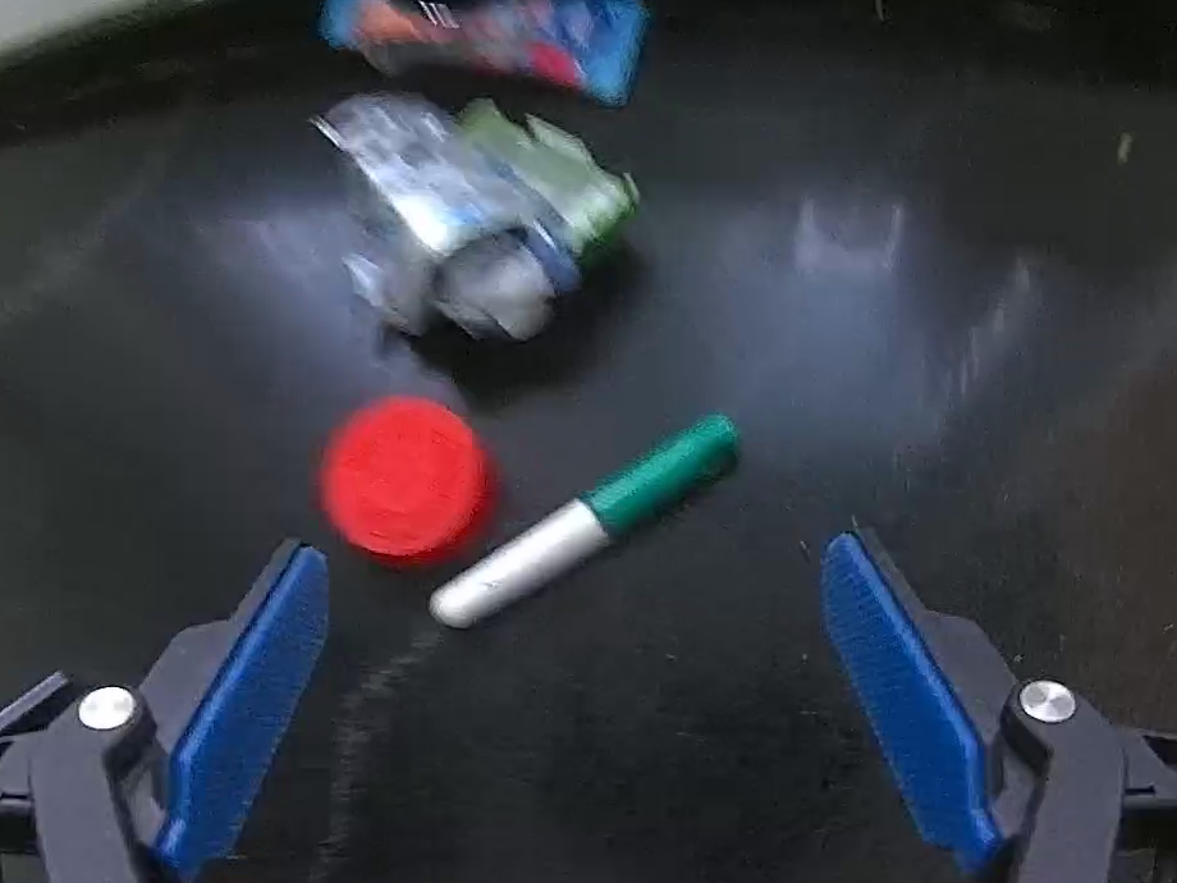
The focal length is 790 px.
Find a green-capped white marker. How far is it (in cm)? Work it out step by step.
Pixel: (589, 522)
Edge pixels: (439, 620), (736, 431)
Span in the image = sqrt((736 - 439)^2 + (620 - 431)^2) = 352 px
Real span ≈ 10.3 cm
Distance = focal length * real span / span in the image = 790 * 10.3 / 352 = 23.1 cm
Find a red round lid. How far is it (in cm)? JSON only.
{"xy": [406, 481], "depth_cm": 23.0}
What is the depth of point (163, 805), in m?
0.061
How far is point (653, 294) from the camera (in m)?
0.265
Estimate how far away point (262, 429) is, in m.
0.267
